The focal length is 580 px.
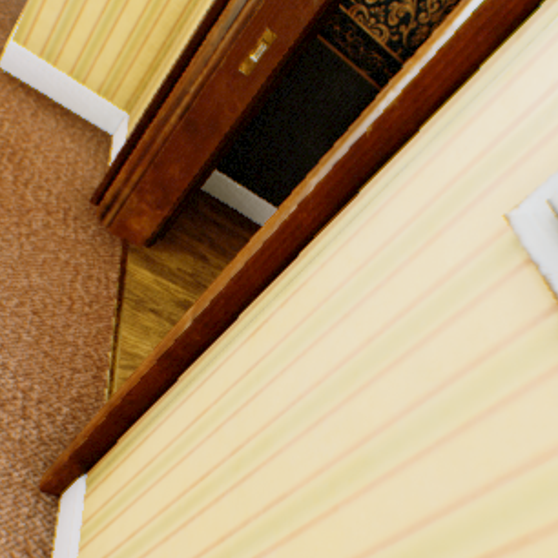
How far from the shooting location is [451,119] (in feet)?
3.46

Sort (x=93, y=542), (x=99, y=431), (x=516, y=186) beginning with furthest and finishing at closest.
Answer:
(x=99, y=431), (x=93, y=542), (x=516, y=186)

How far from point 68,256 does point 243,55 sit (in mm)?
1105

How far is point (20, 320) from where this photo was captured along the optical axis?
2160 mm

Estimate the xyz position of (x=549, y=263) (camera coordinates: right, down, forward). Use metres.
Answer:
(0.32, -0.01, 0.71)

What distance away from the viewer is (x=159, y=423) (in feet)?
4.75

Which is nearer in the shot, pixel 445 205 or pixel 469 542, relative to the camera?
pixel 469 542

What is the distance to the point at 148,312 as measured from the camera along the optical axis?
2673 millimetres

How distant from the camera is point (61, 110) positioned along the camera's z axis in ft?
11.0

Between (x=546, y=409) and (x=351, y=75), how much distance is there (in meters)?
3.13

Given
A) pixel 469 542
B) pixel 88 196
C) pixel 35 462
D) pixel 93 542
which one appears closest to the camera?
pixel 469 542

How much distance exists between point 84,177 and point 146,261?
1.84 ft

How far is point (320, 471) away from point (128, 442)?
823mm

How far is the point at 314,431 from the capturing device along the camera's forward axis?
96 centimetres

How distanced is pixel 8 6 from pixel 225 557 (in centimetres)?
381

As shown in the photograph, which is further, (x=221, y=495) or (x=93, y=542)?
(x=93, y=542)

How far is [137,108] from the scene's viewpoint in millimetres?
3365

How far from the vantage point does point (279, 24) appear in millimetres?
2407

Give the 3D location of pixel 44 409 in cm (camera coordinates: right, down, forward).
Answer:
(-81, 46, 195)

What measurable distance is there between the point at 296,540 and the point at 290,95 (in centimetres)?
304

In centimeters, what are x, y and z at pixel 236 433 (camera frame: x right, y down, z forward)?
(-9, 32, 115)

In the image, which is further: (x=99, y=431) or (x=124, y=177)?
(x=124, y=177)

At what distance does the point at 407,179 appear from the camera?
108cm
